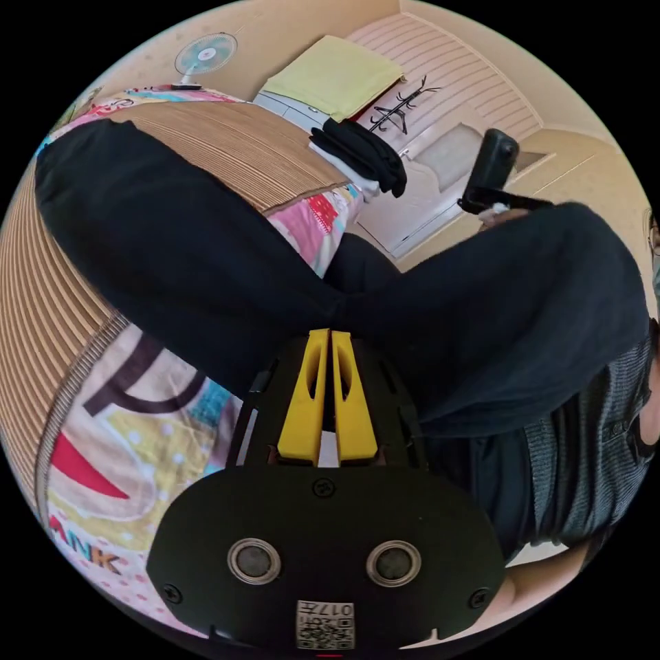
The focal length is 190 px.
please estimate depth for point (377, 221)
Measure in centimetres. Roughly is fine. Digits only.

233

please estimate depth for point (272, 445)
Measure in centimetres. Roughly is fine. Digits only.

6

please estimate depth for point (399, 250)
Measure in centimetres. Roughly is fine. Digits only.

249

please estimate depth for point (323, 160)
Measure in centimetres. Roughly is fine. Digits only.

68

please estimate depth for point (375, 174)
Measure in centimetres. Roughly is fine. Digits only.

71

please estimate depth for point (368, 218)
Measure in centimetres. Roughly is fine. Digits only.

232

